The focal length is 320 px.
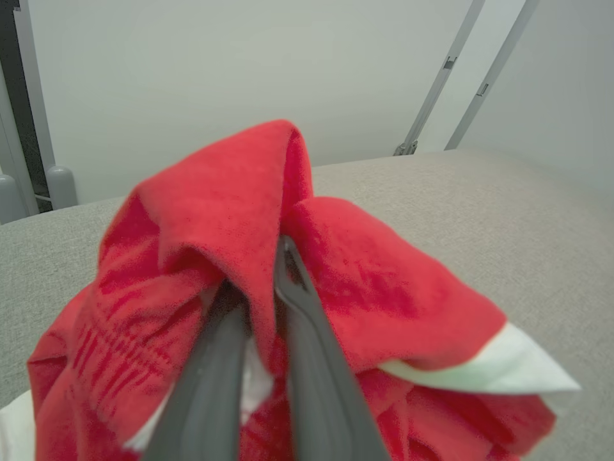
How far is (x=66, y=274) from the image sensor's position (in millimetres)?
197

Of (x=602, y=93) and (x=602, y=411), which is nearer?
(x=602, y=411)

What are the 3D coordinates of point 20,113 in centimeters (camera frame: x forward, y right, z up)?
(38.9, -41.2, 16.9)

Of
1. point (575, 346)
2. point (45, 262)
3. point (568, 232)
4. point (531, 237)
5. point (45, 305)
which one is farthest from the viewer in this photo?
point (568, 232)

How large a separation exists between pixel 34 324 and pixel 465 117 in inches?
45.81

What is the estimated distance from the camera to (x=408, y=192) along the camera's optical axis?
0.42 meters

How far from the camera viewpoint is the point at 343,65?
2.392 feet

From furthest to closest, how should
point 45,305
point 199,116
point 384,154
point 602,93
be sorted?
1. point 384,154
2. point 602,93
3. point 199,116
4. point 45,305

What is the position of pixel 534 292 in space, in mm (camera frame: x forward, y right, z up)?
(314, 212, -59)

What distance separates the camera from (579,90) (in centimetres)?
78.8

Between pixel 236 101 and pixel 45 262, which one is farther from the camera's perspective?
pixel 236 101

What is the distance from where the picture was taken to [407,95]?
0.96 m

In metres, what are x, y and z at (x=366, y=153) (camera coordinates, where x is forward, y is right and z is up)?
(1.032, 0.188, 0.246)

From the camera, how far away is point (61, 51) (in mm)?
378

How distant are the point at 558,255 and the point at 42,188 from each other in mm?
745

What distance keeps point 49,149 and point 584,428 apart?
2.239 ft

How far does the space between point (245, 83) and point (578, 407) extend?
0.63m

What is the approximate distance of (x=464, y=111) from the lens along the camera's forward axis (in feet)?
3.38

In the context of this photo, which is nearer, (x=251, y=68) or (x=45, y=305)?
(x=45, y=305)

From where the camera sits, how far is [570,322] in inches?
11.58

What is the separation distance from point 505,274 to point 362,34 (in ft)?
2.02

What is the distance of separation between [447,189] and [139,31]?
1.654ft

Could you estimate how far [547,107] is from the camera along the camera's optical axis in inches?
33.30
